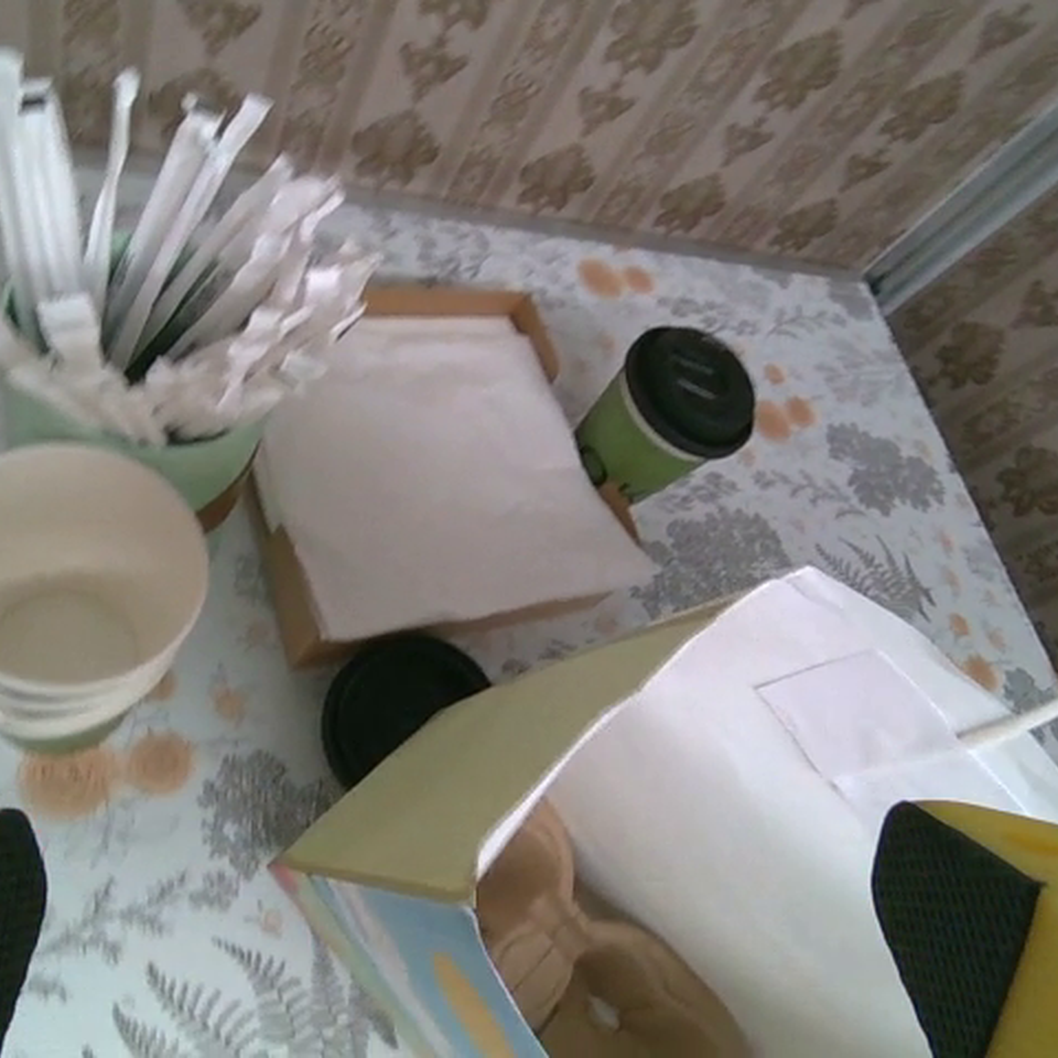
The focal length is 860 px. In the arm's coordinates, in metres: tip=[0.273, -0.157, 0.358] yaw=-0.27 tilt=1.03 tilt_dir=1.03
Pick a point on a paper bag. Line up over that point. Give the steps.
Paper bag: at (765, 772)
Spot straight below the gripper: (138, 979)
Gap right in the picture ≈ 0.142 m
Gap up in the picture ≈ 0.045 m
Picture right, in the arm's axes = (cos(yaw), sin(yaw)) = (cos(-0.27), sin(-0.27)) = (0.964, -0.267)
Picture up, in the arm's axes = (-sin(yaw), cos(yaw)) = (0.267, 0.964)
Move = gap right × picture right + gap up × picture up = 0.142 × (0.964, -0.267) + 0.045 × (0.267, 0.964) = (0.149, 0.005) m
Goal = tip + move = (0.273, -0.157) + (0.149, 0.005) = (0.422, -0.152) m
Length of the move = √(0.149² + 0.005²) = 0.149 m
Already lined up (within 0.02 m)? 0.149 ≥ 0.02, so no
